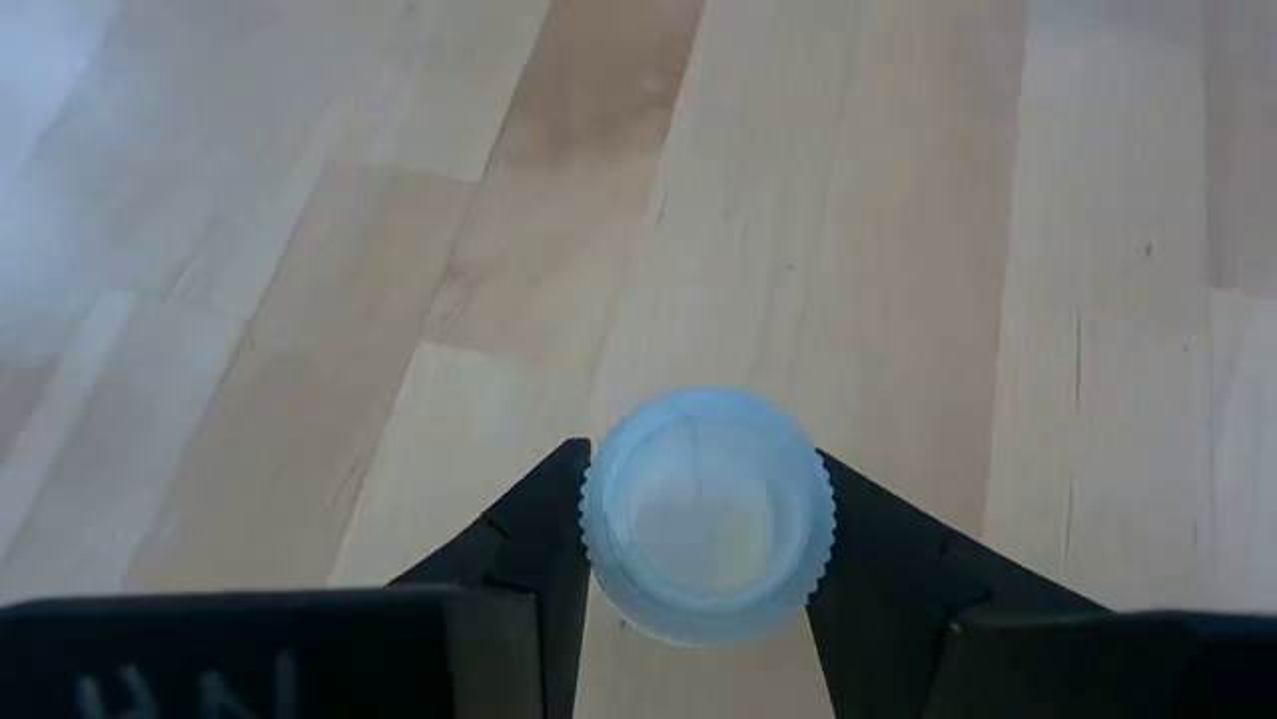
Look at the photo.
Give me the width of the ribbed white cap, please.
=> 3.1 centimeters
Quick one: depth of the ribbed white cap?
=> 8.0 centimeters
